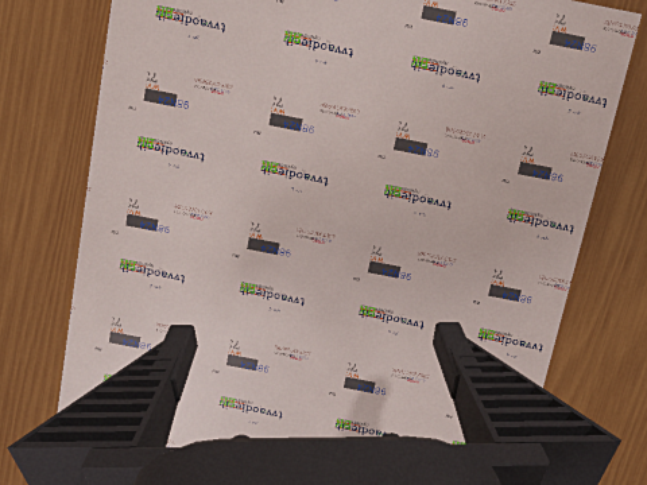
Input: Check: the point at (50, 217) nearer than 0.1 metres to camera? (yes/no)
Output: No
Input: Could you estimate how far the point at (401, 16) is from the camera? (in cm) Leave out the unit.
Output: 17
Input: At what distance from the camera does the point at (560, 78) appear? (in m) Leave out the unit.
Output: 0.18
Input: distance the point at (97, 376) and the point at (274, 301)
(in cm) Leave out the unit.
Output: 9
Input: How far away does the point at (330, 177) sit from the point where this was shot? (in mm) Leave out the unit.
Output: 182
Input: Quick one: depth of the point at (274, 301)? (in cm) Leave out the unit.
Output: 19
